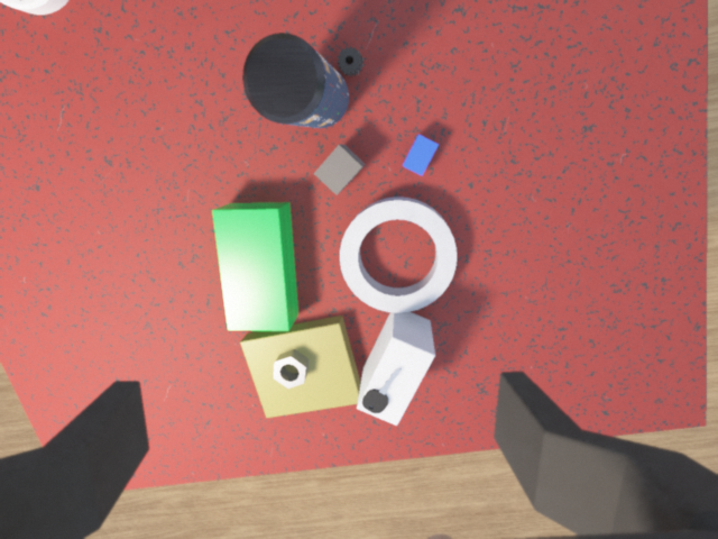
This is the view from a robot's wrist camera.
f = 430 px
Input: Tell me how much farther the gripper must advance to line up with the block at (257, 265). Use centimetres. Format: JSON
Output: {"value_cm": 29.3}
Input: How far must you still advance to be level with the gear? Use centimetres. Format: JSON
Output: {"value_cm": 30.1}
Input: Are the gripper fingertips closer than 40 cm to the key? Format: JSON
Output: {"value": true}
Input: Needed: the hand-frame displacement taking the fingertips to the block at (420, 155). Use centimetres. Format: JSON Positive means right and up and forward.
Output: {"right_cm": 8.0, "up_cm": 6.5, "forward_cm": 28.8}
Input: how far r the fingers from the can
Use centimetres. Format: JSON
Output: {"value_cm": 21.8}
